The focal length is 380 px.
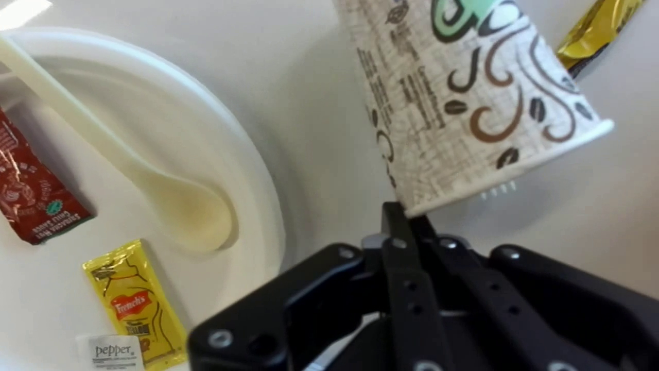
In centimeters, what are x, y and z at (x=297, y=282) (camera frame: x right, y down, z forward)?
(-0.9, 2.7, 10.6)

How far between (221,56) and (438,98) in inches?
5.06

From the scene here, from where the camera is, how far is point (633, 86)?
21.9cm

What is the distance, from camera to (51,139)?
7.97 inches

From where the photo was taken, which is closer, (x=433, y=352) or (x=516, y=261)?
(x=433, y=352)

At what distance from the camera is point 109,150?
191 millimetres

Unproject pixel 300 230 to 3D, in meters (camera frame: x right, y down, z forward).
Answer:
(-0.019, 0.026, 0.224)

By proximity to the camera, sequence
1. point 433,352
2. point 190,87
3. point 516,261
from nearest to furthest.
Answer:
point 433,352 < point 516,261 < point 190,87

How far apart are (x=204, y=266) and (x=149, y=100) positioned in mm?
97

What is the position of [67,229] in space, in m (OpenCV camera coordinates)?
(-0.148, 0.024, 0.212)

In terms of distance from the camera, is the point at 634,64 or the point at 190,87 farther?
the point at 634,64

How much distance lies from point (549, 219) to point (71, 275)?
0.935 feet

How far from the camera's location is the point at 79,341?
0.224m

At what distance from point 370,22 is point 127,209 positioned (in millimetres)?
165

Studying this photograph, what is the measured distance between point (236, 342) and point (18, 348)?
0.732 feet

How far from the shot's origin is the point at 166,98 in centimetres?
19.4

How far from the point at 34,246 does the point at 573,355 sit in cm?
25.6

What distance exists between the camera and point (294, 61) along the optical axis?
20.6 centimetres

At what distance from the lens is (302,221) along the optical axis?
0.223 metres

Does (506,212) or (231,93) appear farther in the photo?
(506,212)

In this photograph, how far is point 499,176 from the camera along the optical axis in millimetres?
115

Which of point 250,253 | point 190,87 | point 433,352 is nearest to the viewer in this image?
point 433,352

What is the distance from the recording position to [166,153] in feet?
0.677
